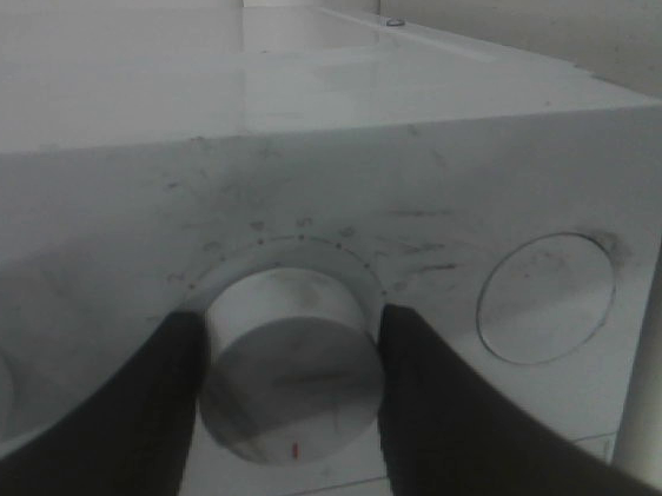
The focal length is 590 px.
need width of the round button
Round it. Use a full sentence.
Answer: Width-wise, the round button comes in at 4 centimeters.
Camera-to-round button range? Round it. Use a full sentence.
Answer: Along the camera's viewing axis, the round button is 14 centimeters out.
